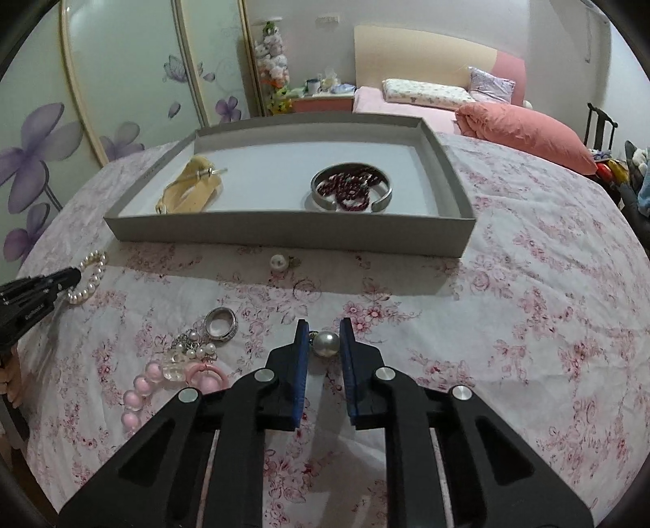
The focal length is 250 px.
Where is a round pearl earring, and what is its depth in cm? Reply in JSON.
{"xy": [325, 343], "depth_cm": 11.7}
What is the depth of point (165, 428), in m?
0.05
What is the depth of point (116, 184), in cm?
31.6
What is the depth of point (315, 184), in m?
0.20
